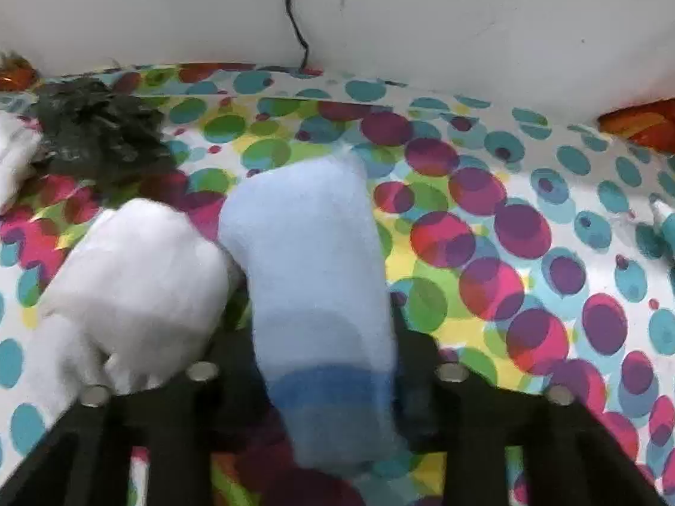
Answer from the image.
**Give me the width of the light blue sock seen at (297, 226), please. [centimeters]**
It measures about 3.3 cm.

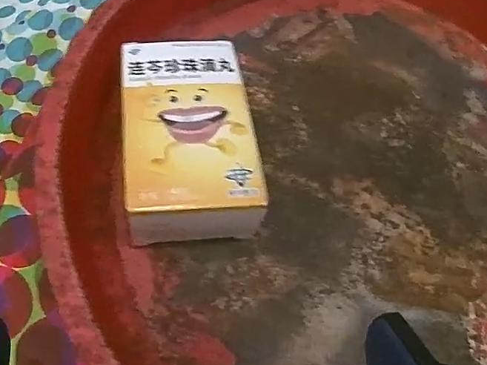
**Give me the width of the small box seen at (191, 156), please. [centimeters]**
It measures about 5.1 cm.

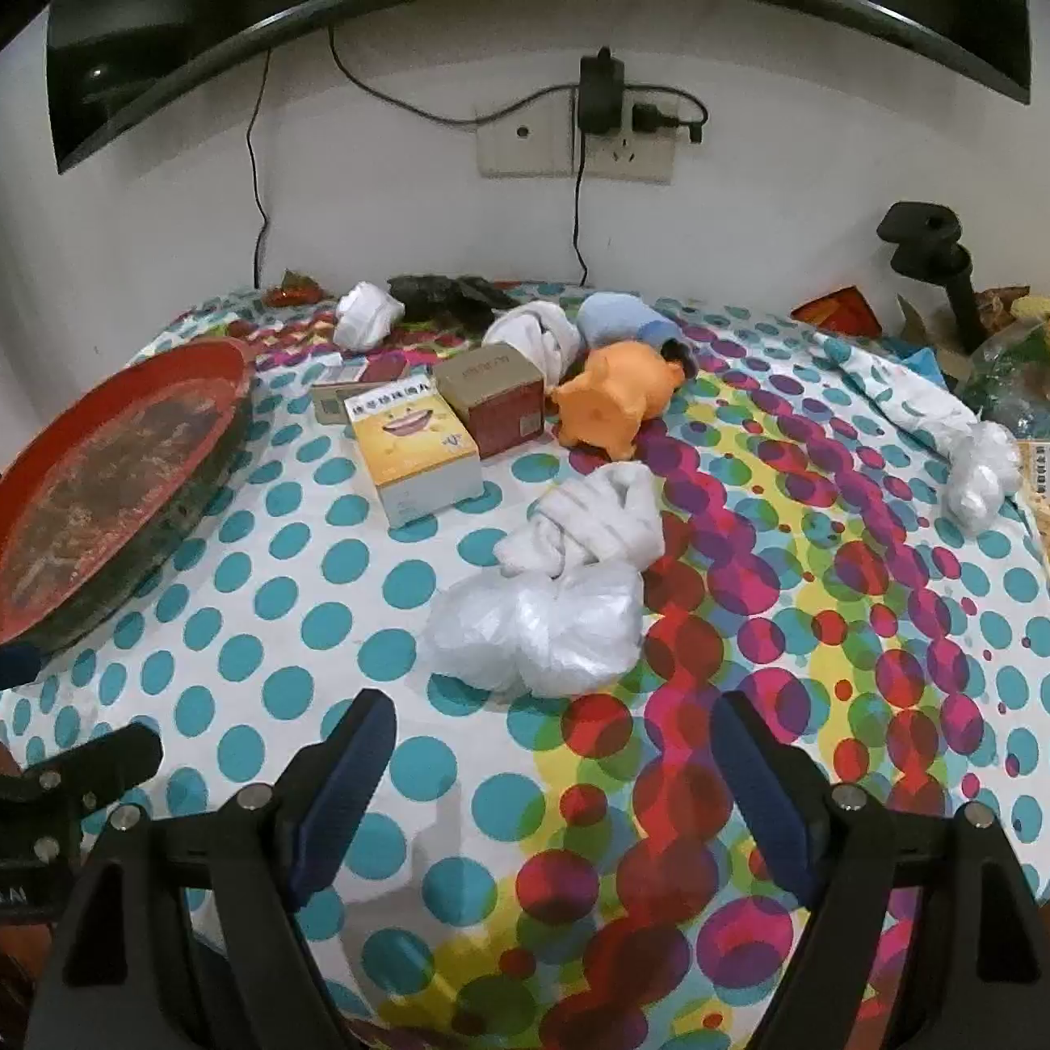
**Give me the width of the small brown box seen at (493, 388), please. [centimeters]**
It measures about 4.7 cm.

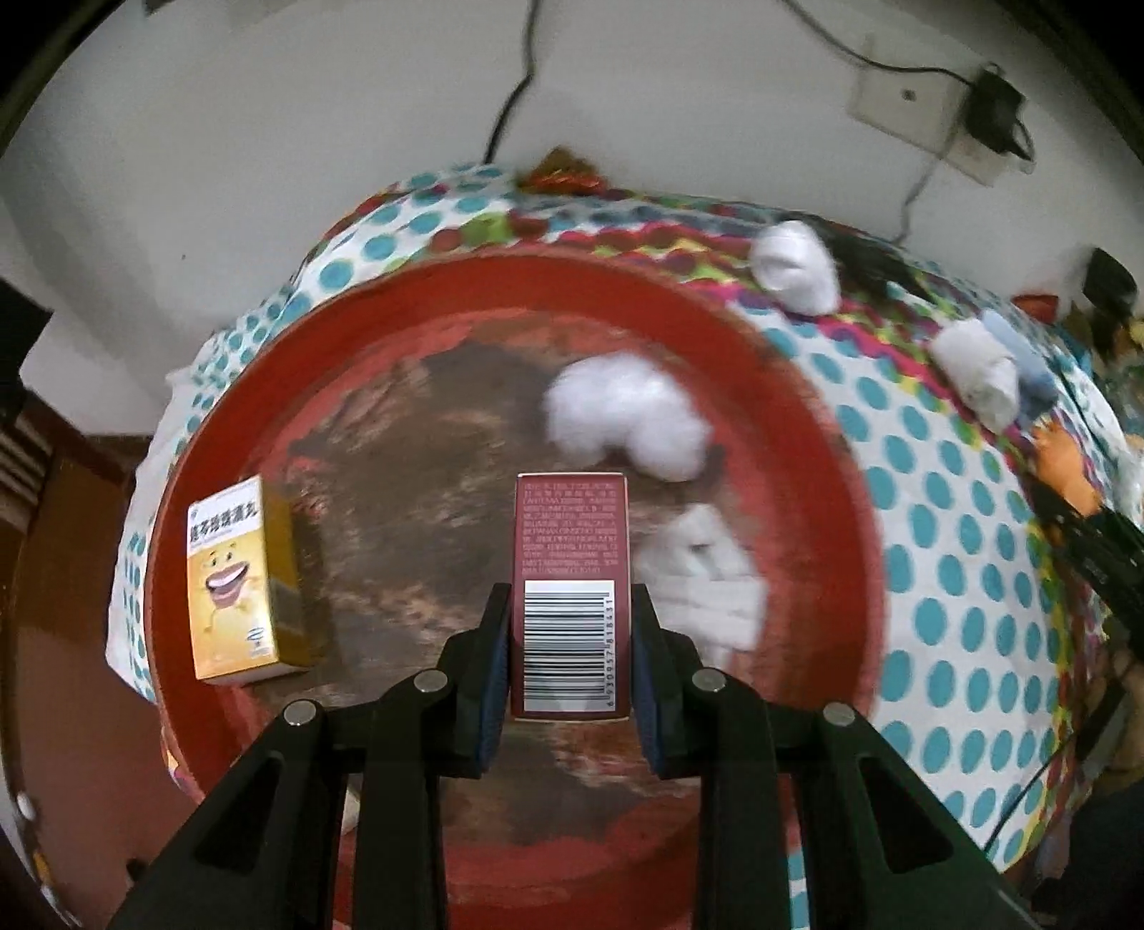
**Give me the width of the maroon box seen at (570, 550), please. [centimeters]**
It measures about 2.7 cm.

